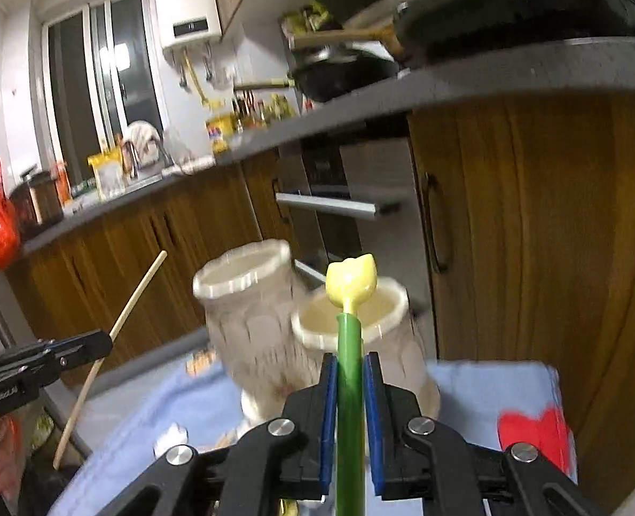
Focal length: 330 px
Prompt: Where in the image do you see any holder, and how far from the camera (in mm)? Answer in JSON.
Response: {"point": [298, 341], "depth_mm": 212}

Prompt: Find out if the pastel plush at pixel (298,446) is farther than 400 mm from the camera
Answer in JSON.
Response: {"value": null}

